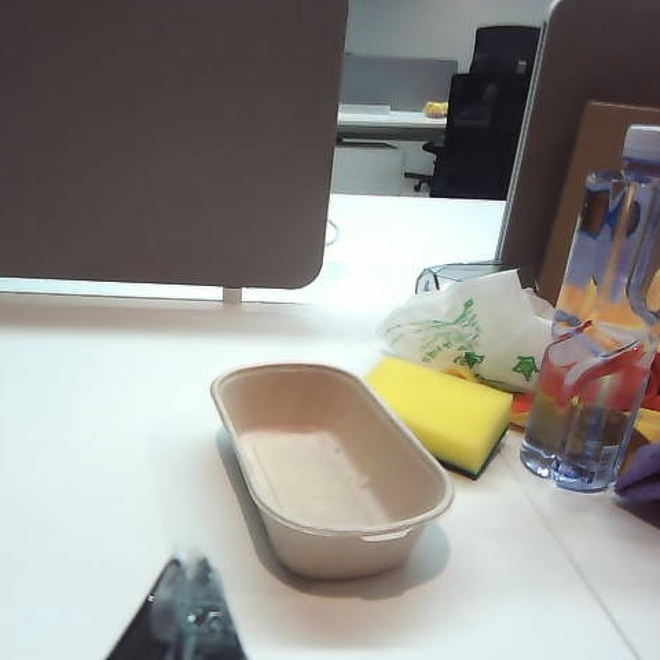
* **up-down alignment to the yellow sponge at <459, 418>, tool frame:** down by 19.6 cm
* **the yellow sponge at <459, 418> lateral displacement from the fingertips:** right by 15.2 cm
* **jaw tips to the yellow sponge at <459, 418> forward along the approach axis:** 27.5 cm
